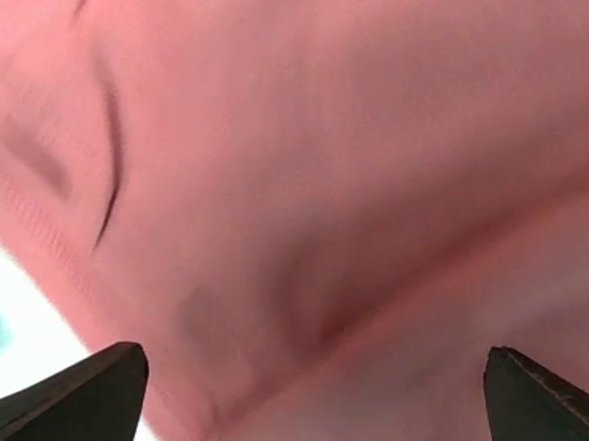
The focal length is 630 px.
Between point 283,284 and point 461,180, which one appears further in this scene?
point 283,284

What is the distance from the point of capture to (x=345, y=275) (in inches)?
6.07

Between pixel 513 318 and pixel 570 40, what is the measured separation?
63 mm

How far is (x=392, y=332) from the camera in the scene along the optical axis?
6.06 inches

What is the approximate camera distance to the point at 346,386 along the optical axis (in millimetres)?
164

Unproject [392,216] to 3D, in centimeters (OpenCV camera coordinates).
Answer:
(2.3, -0.1, 14.4)

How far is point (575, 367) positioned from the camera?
148mm

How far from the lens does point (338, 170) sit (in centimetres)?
14.3

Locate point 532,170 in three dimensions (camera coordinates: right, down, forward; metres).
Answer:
(0.051, -0.011, 0.132)

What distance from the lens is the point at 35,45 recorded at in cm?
14.9

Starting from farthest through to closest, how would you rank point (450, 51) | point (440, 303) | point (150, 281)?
point (150, 281) → point (440, 303) → point (450, 51)

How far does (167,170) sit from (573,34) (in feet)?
0.308

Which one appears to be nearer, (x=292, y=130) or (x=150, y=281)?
(x=292, y=130)

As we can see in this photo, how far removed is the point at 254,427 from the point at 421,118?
10.2 cm

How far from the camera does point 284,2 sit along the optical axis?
0.431 feet

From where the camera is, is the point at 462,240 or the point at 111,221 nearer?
the point at 462,240

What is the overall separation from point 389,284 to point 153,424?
0.094 meters

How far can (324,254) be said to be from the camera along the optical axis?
0.153 m

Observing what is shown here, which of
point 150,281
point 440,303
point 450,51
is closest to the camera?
point 450,51

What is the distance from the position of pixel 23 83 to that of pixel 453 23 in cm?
9.9

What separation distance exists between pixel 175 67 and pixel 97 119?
0.082 ft

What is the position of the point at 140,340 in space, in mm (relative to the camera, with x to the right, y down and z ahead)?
(-44, 35, 181)

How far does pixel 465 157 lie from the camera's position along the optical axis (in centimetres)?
13.5
